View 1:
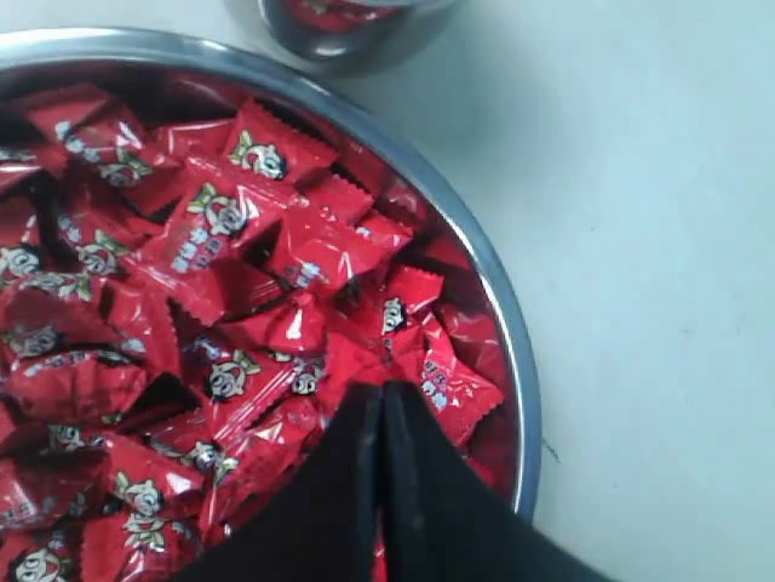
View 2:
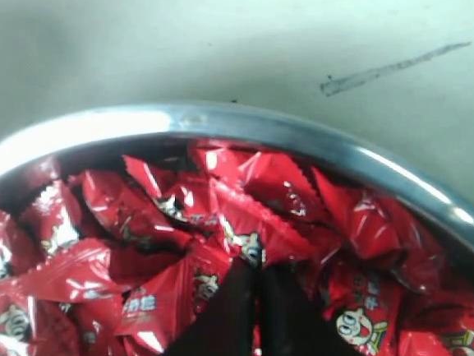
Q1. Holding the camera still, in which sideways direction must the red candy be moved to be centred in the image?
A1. right

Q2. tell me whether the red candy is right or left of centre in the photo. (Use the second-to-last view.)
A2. left

